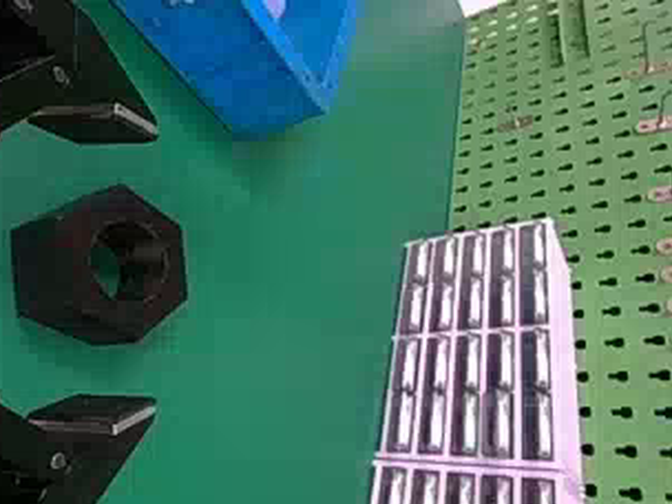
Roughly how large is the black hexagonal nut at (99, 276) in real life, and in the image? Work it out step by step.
Actual span ≈ 9.3 cm
Edges: (91, 192), (106, 344)
Span in the image = √((106 − 91)² + (344 − 192)²) = 153 px
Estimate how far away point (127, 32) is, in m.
0.36
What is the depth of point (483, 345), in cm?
60.9
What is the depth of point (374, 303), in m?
0.65
